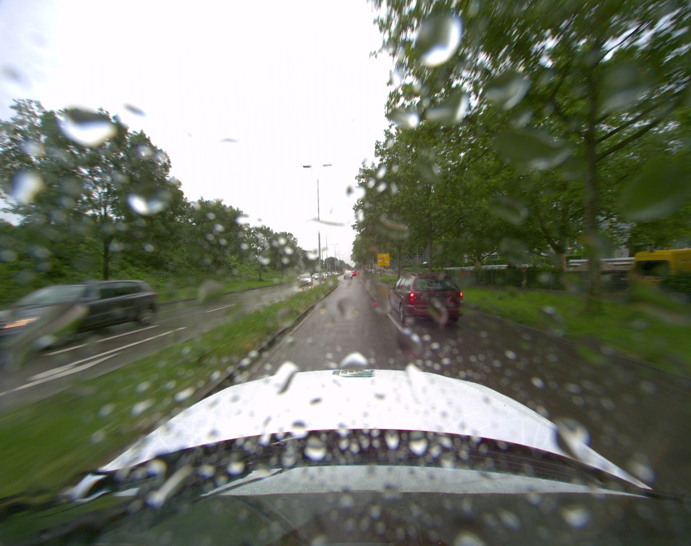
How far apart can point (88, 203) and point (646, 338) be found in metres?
23.0

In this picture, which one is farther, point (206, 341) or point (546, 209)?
point (546, 209)

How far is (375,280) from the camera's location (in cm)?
5502

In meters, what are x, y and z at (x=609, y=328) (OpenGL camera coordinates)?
(5.42, -1.12, -5.20)

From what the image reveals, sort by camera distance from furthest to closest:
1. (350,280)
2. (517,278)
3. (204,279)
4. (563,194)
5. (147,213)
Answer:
(350,280) → (204,279) → (517,278) → (147,213) → (563,194)

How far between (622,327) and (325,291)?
1383 cm

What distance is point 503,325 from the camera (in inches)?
276

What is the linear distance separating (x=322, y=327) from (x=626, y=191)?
23.1 meters

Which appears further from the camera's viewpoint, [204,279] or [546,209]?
[204,279]

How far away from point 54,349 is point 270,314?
540cm

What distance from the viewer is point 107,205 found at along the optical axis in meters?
15.3

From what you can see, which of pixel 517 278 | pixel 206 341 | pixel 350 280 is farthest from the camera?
pixel 350 280

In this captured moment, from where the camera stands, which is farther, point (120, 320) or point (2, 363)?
point (120, 320)

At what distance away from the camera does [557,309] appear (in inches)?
304

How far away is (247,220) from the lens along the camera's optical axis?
3380cm

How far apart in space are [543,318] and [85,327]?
38.9 feet

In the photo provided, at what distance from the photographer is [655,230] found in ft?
43.7

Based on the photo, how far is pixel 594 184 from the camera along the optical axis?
21.8 ft

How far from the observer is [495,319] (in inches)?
307

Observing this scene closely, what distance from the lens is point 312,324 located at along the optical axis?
7.52 metres

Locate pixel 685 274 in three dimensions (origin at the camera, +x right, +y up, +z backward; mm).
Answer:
(14029, -50, -10406)

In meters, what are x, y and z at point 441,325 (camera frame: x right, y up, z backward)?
(2.44, -1.30, -6.49)

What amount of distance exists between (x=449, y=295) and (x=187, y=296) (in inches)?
832
